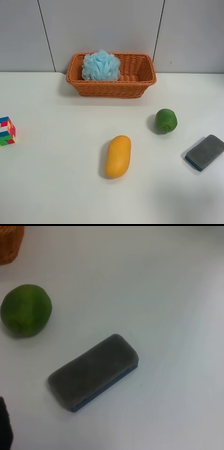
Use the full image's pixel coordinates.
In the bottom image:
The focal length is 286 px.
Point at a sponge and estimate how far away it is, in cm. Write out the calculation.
Location: (93, 371)
Edge pixels: (55, 398), (129, 345)
Apparent size = √((129 − 55)² + (398 − 345)²) = 91 px
Real size ≈ 10.0 cm
Depth = focal length × real size ÷ apparent size = 286 × 10.0 ÷ 91 = 31.4 cm
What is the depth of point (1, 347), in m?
0.34
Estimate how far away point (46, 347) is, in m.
0.34
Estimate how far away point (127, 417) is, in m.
0.31
